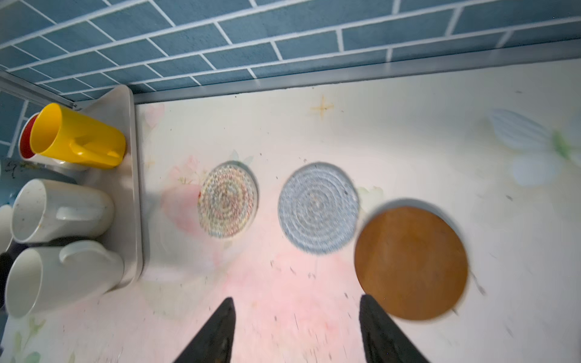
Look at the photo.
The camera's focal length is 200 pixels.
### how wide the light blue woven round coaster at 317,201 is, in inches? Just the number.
4.1

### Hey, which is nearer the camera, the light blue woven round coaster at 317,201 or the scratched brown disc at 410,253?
scratched brown disc

